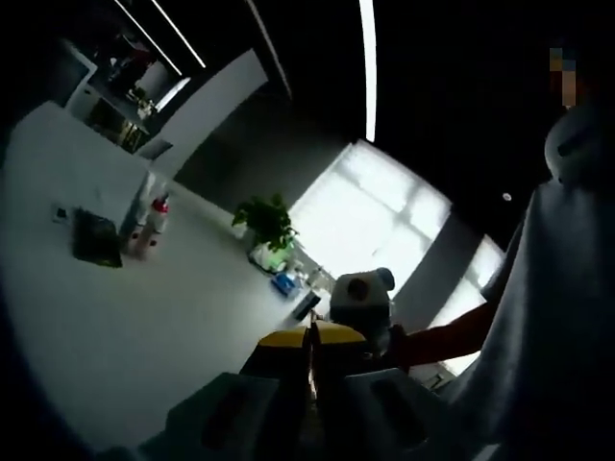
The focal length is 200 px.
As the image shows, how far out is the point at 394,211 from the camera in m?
2.550

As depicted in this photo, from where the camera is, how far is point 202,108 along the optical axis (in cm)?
215.8

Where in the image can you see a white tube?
[144,199]

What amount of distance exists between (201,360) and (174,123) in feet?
9.459

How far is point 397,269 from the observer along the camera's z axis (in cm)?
236.0

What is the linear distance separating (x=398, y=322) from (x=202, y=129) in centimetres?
375.0

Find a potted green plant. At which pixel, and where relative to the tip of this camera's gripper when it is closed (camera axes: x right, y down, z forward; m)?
[263, 224], offset (-0.271, -0.084, 1.037)

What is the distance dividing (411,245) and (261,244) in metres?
2.028

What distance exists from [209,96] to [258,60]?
0.923m

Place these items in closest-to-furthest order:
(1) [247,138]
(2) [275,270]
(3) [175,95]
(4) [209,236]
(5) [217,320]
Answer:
(5) [217,320] < (4) [209,236] < (2) [275,270] < (3) [175,95] < (1) [247,138]

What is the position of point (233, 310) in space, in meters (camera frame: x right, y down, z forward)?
(-0.212, 0.221, 0.502)

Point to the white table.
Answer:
[144,327]

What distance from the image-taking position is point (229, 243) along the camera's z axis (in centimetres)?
100.2

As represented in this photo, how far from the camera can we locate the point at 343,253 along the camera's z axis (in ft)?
8.384

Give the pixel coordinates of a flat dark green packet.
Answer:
(97, 238)

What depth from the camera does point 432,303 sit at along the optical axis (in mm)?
2145

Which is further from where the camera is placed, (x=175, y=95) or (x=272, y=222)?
(x=175, y=95)

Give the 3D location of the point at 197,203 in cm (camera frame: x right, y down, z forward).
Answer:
(-71.9, -17.1, 114.4)

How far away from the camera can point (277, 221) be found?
118.7cm

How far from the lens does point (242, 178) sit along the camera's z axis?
295.4cm

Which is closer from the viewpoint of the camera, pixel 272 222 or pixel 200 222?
pixel 200 222
